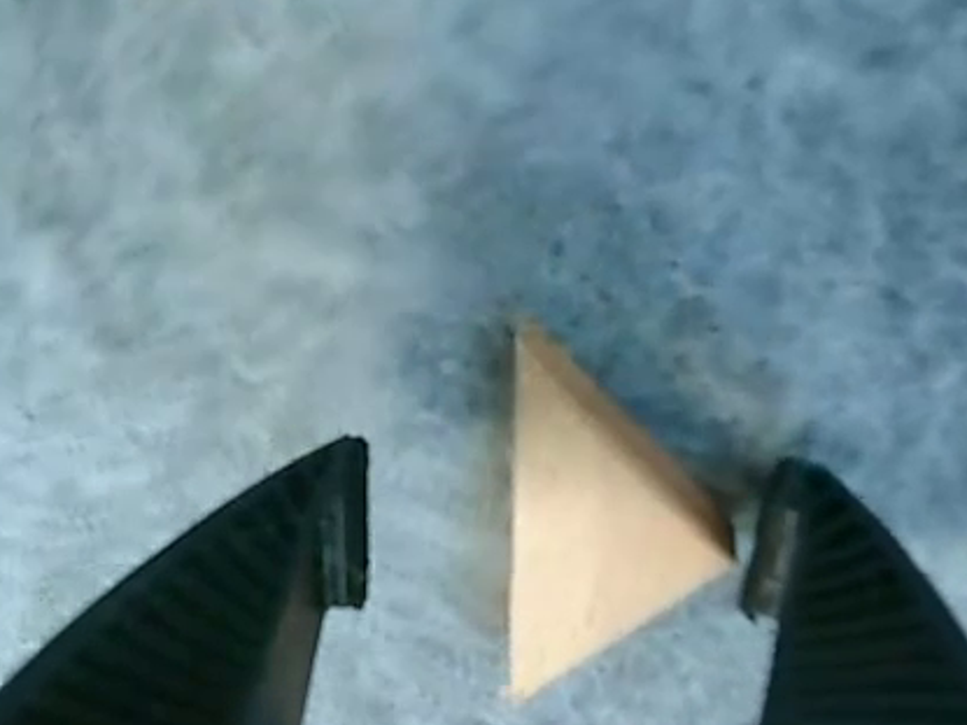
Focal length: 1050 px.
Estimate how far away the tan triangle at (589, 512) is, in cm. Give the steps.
Actual span ≈ 2.4 cm
Endpoints: (514, 511), (726, 515)
Span in the image = √((726 − 514)² + (515 − 511)²) = 212 px
Distance = focal length × actual span / span in the image = 1050 × 2.4 / 212 = 11.9 cm
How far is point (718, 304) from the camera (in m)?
0.111
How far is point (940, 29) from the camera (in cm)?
9.6
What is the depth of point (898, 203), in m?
0.102
